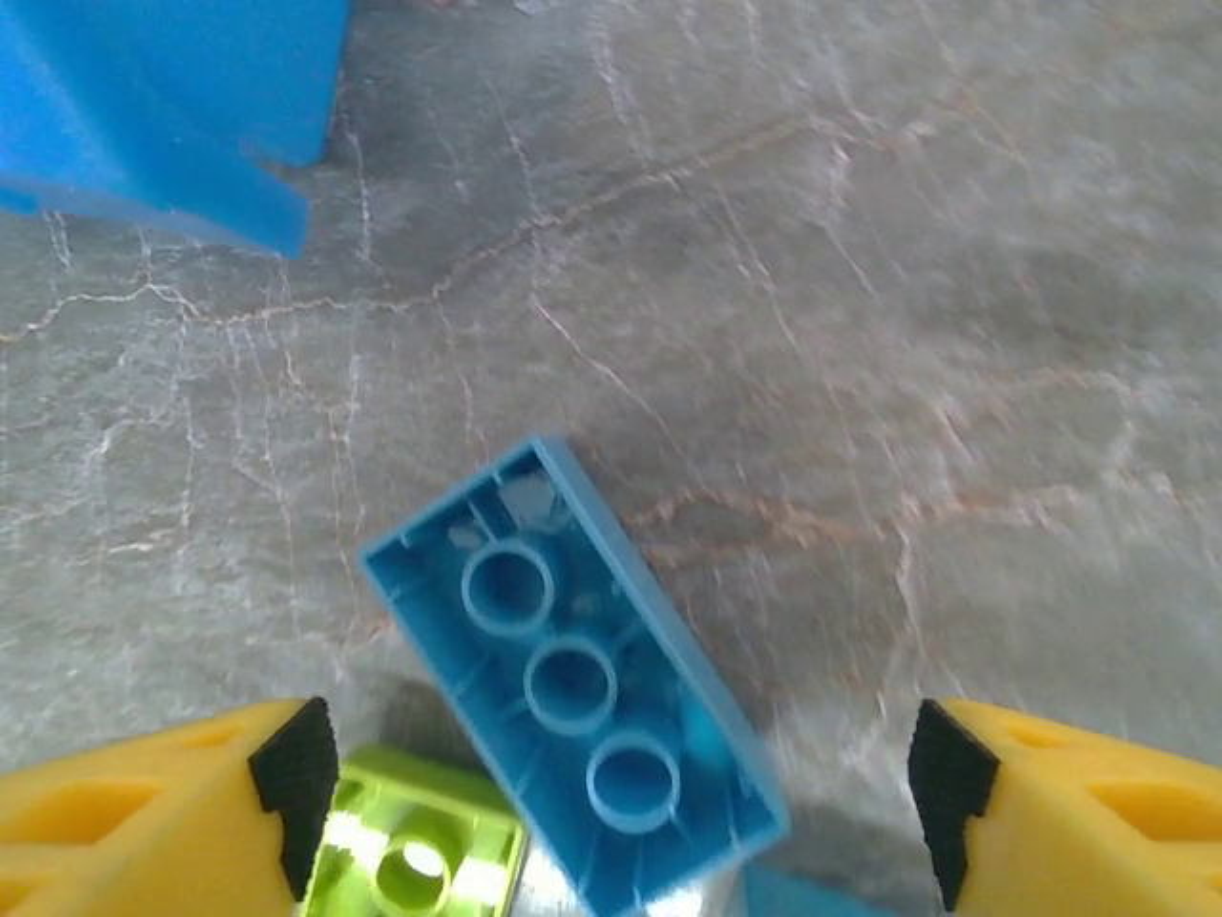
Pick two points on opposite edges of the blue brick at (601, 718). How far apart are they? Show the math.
Actual size ≈ 6.3 cm
Edge pixels: (452, 489), (702, 873)
Apparent size = √((702 − 452)² + (873 − 489)²) = 458 px
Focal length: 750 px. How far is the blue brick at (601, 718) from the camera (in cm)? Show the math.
Depth = focal length × actual size ÷ apparent size = 750 × 6.3 ÷ 458 = 10.3 cm
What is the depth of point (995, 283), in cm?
11.8
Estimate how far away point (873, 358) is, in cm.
12.0
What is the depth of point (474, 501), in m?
0.109
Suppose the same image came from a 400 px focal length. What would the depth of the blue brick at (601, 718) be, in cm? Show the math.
Depth = focal length × actual size ÷ apparent size = 400 × 6.3 ÷ 458 = 5.5 cm
